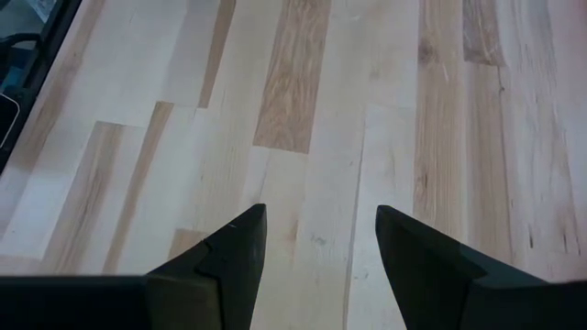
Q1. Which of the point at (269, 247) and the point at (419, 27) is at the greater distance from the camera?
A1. I'd go with the point at (419, 27).

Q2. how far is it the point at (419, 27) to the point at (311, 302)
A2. Best guess: 26.6 centimetres.

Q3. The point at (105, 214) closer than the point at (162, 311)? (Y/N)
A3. N

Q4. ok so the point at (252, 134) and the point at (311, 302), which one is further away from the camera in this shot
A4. The point at (252, 134), it's more distant.

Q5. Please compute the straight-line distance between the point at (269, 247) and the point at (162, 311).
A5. It's about 18.5 centimetres.

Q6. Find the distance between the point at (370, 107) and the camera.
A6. It's 25.8 centimetres away.

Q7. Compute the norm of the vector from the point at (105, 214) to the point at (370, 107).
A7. Roughly 22.7 centimetres in a straight line.

